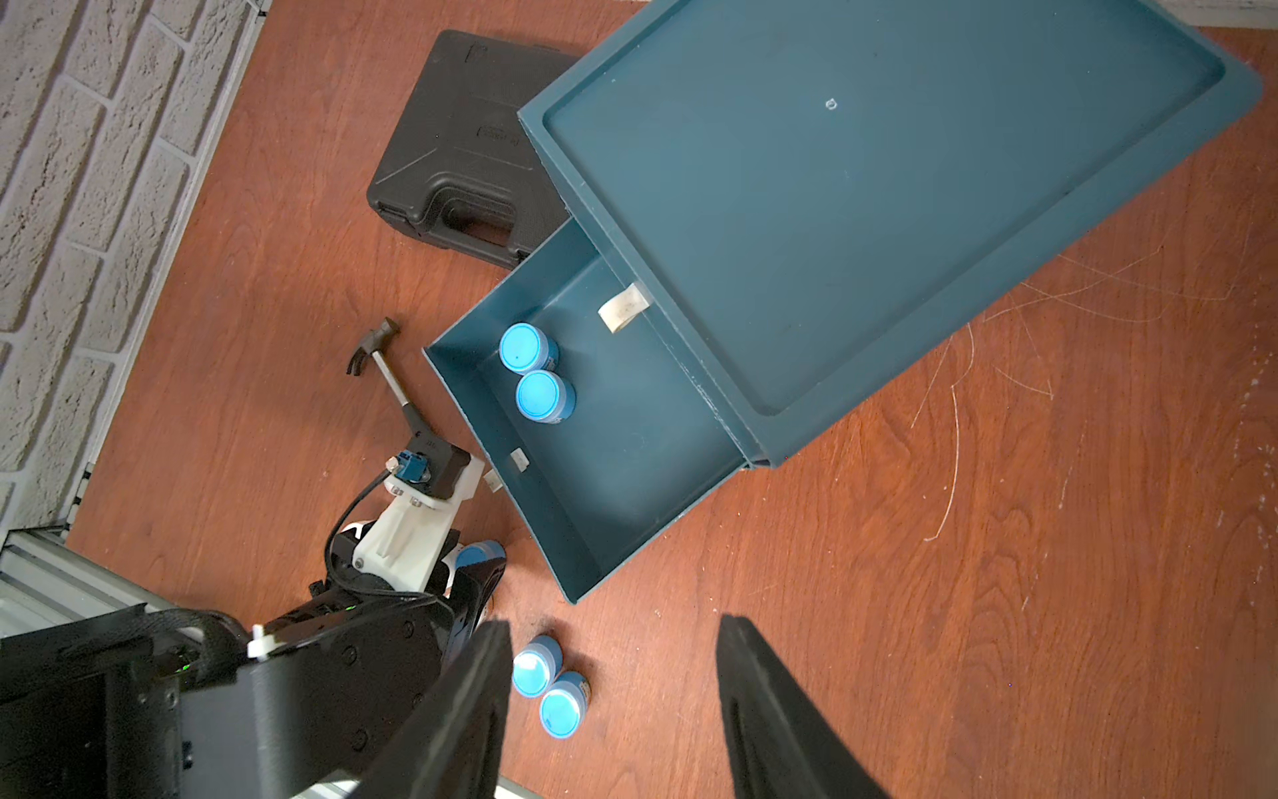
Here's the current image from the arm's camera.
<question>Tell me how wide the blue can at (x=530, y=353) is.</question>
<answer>about 1.7 inches</answer>
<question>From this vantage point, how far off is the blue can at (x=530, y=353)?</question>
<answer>about 12.9 inches</answer>
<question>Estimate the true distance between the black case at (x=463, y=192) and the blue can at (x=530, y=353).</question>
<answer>about 6.9 inches</answer>
